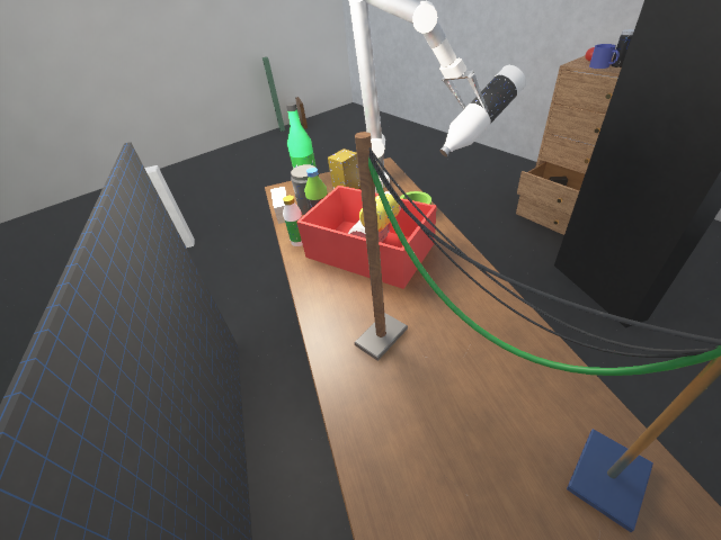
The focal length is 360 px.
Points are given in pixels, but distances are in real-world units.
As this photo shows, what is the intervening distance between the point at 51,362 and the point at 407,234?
80.5 centimetres

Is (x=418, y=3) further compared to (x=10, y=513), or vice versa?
(x=418, y=3)

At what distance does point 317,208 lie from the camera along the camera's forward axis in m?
0.986

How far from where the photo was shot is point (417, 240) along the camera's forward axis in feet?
2.867

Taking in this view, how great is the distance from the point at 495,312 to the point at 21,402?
2.663ft

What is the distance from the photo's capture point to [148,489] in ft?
2.276

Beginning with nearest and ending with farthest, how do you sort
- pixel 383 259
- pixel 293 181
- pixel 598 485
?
pixel 598 485, pixel 383 259, pixel 293 181

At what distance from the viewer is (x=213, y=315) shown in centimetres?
153.2

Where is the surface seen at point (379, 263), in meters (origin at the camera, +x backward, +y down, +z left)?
(-0.635, -0.011, -0.032)

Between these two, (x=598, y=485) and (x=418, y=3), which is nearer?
(x=598, y=485)

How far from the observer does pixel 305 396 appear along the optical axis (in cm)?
158.3

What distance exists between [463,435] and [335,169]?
0.890m

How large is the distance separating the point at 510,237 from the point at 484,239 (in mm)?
156

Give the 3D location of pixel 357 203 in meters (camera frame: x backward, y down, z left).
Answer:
(-1.054, -0.194, 0.008)

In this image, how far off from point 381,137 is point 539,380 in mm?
842

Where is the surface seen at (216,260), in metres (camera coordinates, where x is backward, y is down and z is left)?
(-2.372, -0.062, 0.935)

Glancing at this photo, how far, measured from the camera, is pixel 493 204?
8.369ft

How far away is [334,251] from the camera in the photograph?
0.935 metres

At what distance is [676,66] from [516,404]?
131.1 centimetres

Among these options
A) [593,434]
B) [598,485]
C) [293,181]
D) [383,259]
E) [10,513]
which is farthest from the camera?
[293,181]

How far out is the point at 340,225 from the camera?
1112 millimetres

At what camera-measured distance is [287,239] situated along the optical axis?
109.1 centimetres
